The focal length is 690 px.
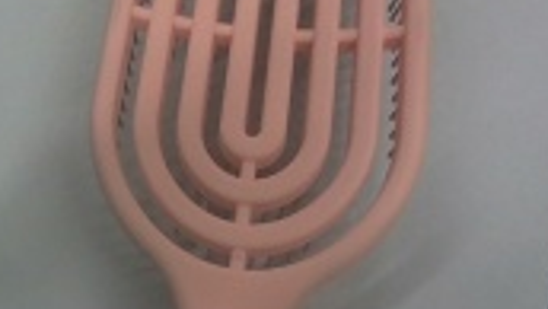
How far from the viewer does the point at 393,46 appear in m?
0.162

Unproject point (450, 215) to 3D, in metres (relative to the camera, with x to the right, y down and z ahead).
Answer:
(0.043, 0.015, 0.182)

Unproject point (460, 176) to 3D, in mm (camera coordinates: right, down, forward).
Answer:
(46, 6, 187)

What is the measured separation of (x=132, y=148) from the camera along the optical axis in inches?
6.07

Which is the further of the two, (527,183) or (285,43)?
(527,183)

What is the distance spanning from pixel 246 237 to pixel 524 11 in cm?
10.9

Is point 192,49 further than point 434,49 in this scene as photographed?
No

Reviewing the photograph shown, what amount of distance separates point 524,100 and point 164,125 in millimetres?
97

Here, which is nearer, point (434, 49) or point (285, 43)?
point (285, 43)

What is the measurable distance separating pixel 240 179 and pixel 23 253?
0.214 ft

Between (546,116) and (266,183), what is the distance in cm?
8.4

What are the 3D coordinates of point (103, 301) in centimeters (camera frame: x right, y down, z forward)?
(-4.3, 3.7, 16.9)

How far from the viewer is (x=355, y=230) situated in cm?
14.8

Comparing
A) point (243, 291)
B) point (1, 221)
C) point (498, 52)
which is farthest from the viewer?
point (498, 52)

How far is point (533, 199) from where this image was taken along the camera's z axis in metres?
0.185

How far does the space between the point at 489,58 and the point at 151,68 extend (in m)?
0.096

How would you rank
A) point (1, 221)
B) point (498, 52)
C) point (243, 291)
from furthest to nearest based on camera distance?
point (498, 52) > point (1, 221) > point (243, 291)

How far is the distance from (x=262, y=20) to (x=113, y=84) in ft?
0.133

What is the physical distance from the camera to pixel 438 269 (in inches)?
6.96

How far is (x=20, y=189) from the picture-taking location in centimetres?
18.0

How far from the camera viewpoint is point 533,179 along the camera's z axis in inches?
7.35

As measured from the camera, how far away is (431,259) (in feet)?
0.583

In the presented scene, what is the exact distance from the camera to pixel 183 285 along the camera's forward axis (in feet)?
0.481
